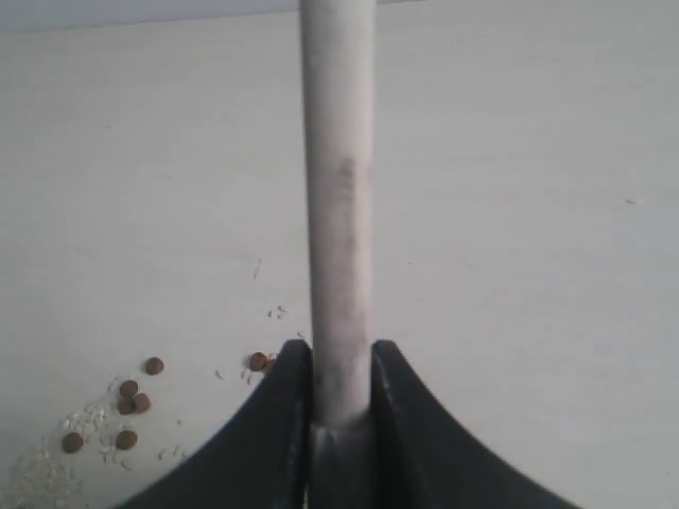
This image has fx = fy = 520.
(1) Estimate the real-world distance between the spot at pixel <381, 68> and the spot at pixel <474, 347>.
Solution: My estimate is 22.7 centimeters.
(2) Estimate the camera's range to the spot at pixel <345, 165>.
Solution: Around 7.4 centimeters.
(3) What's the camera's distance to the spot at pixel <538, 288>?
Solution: About 23.7 centimeters.
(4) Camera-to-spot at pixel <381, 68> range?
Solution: Approximately 37.5 centimeters.
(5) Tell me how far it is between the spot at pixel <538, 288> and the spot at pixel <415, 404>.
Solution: Straight line: 16.8 centimeters.
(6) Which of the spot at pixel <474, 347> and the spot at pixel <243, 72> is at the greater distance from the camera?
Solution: The spot at pixel <243, 72>, by depth.
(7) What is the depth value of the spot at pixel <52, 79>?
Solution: About 44.1 centimeters.
